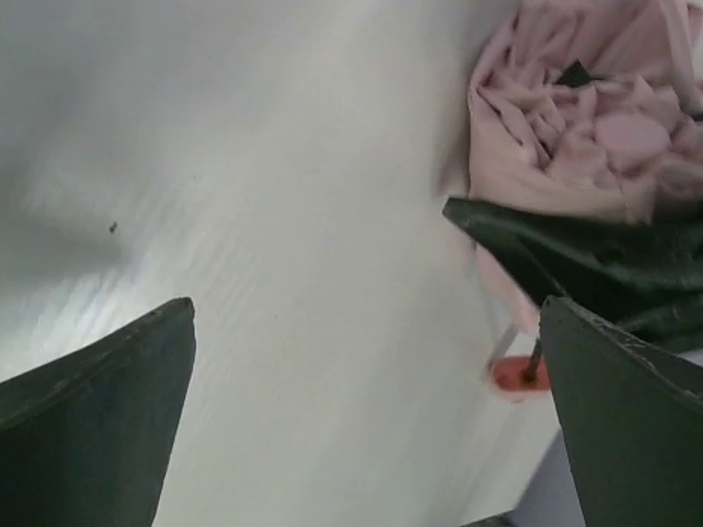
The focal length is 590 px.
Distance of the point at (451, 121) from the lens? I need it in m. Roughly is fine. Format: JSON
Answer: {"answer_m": 0.25}
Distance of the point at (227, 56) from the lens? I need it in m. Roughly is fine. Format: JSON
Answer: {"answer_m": 0.15}
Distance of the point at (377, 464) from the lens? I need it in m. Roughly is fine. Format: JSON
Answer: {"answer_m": 0.35}
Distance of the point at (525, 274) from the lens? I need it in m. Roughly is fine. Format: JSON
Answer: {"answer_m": 0.23}
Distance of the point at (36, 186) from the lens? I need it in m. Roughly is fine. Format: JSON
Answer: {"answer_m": 0.13}
